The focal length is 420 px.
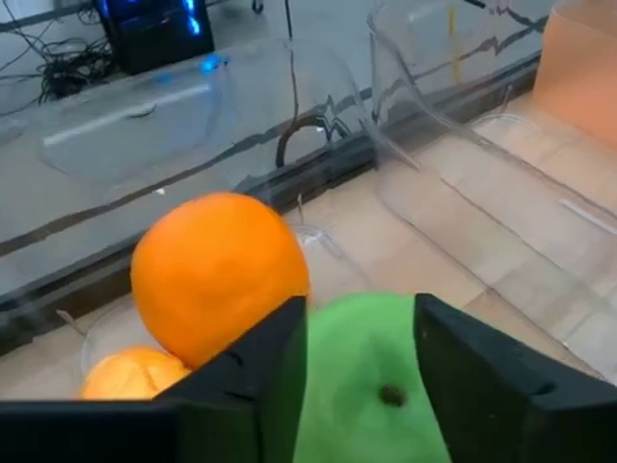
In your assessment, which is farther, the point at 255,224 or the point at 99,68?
the point at 99,68

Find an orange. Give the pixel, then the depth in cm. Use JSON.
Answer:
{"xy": [220, 277], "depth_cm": 15.9}

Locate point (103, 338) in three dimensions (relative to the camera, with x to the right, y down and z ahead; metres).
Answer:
(-0.105, 0.055, 0.214)

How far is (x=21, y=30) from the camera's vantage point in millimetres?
2148

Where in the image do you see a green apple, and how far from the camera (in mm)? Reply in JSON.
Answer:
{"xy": [365, 386], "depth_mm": 116}

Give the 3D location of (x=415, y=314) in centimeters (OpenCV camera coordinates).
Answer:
(2.6, 2.0, 10.1)

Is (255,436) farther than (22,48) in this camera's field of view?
No

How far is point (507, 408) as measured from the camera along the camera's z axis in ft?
0.198

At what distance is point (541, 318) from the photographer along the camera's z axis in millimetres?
209

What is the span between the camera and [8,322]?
0.212m

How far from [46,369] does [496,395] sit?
0.217 meters

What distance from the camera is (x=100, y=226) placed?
0.228 m

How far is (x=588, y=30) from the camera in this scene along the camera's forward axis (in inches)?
11.01

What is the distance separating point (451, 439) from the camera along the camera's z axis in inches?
3.18

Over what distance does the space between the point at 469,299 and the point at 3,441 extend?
216 mm

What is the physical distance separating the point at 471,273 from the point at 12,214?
24.8 centimetres

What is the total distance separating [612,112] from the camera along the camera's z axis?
0.290 meters

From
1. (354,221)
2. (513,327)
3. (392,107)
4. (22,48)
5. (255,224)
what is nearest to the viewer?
(255,224)

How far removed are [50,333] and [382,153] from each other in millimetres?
229
